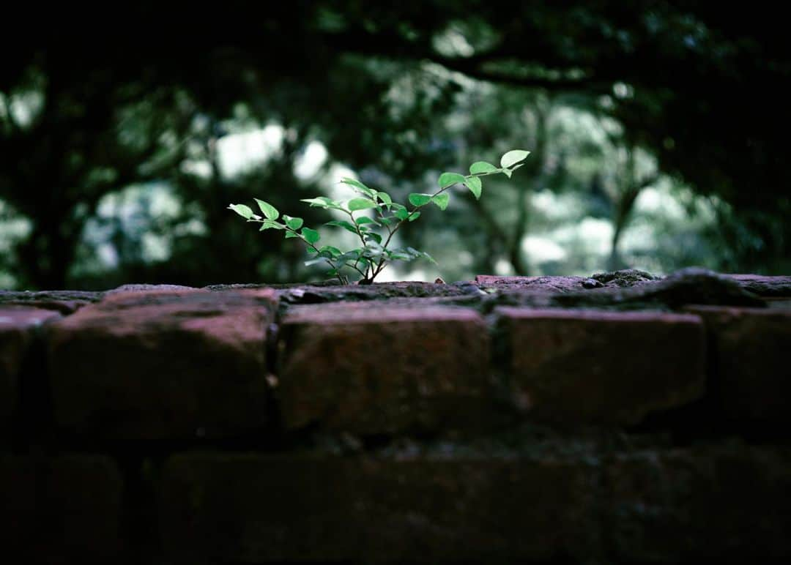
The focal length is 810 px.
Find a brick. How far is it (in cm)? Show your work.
Location: (163, 364)
Edges: (52, 377), (264, 353)
Apparent size = √((264 - 52)² + (377 - 353)²) = 213 px
Actual size ≈ 9.9 cm
Distance from the camera = focal length · actual size / apparent size = 810 · 9.9 / 213 = 37.6 cm
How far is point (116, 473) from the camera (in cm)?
37.8
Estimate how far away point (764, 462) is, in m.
0.378
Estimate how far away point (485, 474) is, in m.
0.376
